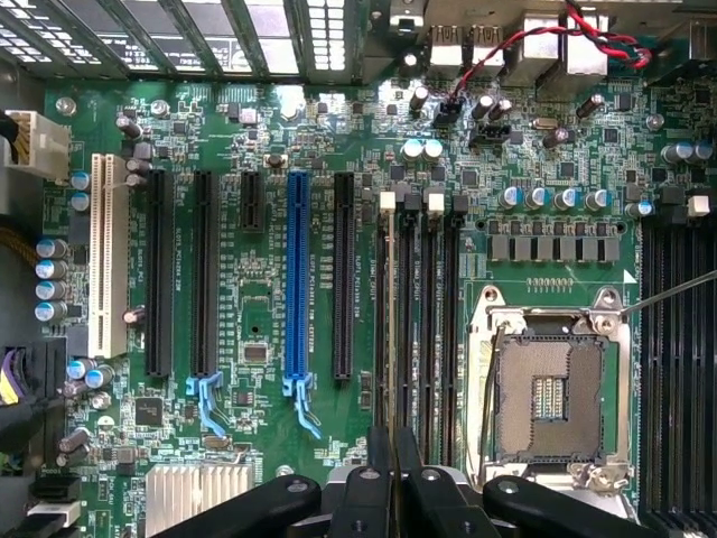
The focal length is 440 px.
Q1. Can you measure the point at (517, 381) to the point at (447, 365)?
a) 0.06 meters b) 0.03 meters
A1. b)

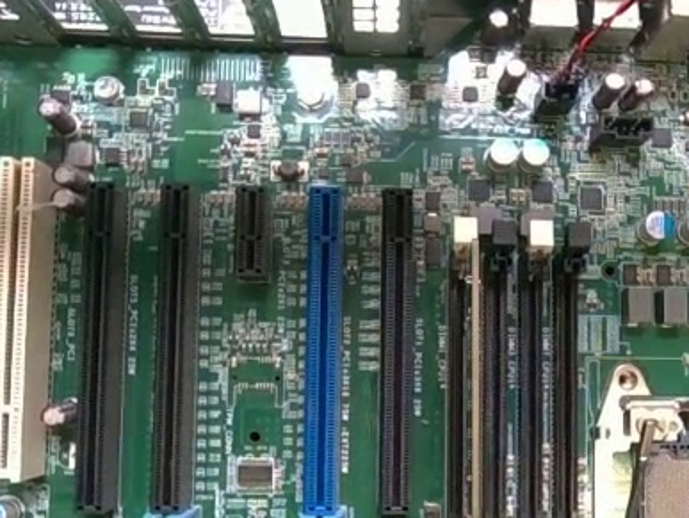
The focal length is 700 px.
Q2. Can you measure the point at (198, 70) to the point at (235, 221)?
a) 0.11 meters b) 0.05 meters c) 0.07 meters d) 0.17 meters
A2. b)

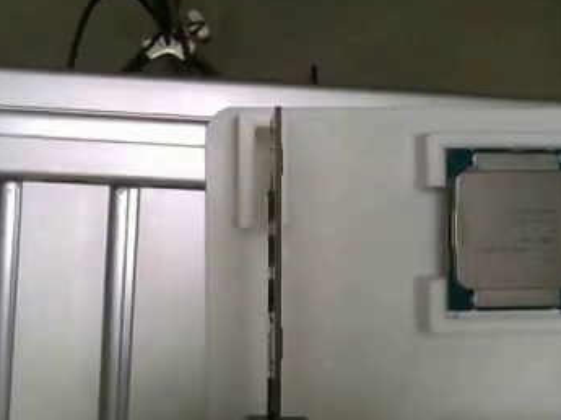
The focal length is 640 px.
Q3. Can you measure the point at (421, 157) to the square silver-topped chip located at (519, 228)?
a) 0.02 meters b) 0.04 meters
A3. b)

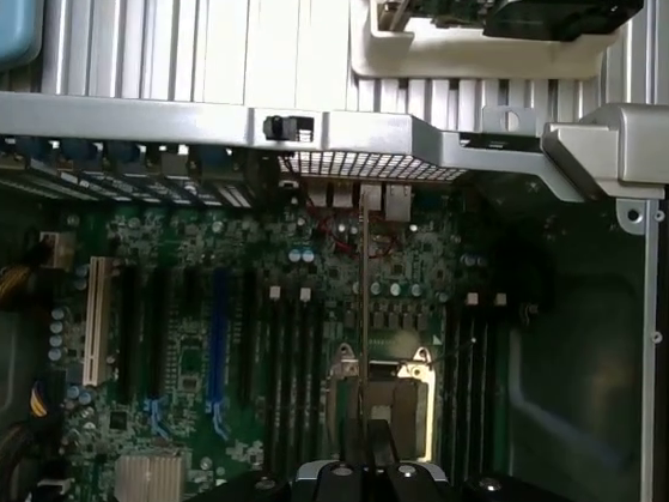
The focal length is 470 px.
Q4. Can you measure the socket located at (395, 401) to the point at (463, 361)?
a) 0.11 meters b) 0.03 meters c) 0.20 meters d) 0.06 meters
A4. d)

